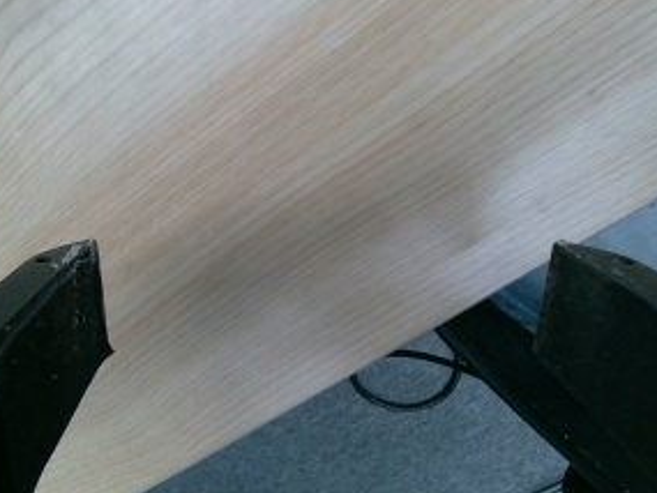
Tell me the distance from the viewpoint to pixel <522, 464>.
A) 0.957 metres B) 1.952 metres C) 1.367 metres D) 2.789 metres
A)
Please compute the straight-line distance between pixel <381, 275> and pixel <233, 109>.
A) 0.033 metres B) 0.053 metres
B)
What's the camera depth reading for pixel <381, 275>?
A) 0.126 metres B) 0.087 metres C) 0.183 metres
A)
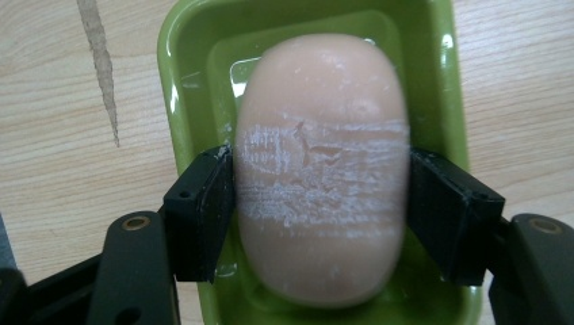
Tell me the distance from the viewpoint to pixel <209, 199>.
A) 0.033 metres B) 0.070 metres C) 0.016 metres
B)
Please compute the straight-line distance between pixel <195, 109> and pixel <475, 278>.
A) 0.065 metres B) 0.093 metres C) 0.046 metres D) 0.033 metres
B)
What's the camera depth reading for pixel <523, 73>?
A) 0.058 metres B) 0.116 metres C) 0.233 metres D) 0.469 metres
B)
